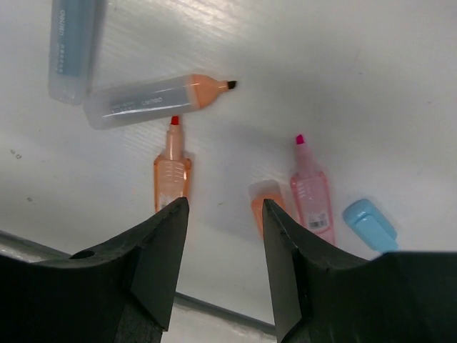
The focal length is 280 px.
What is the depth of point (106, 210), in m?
0.23
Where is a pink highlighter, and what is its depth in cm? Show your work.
Location: (308, 184)
Opposite edges: (293, 194), (328, 187)
Span in the image = √((328 - 293)² + (194 - 187)²) = 36 px
Real span ≈ 2.6 cm
Depth = focal length · real span / span in the image = 280 · 2.6 / 36 = 20.2 cm
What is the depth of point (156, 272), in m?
0.09
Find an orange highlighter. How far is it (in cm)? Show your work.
Location: (172, 167)
Opposite edges: (153, 163), (191, 163)
Span in the image = 191 - 153 = 38 px
Real span ≈ 2.7 cm
Depth = focal length · real span / span in the image = 280 · 2.7 / 38 = 19.9 cm
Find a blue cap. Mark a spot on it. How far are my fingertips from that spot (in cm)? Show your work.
Where the fingertips would meet: at (223, 205), depth ≈ 14.9 cm
Blue cap: at (362, 216), depth ≈ 20.9 cm
Forward = object depth - fingertip depth = 20.9 - 14.9 = 6.0 cm
Right of the fingertips ≈ 10.1 cm
Down from the fingertips ≈ 1.6 cm
Total distance = √(forward² + right² + down²) = √(6.0² + 10.1² + 1.6²) = 11.9 cm
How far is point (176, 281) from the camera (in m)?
0.12
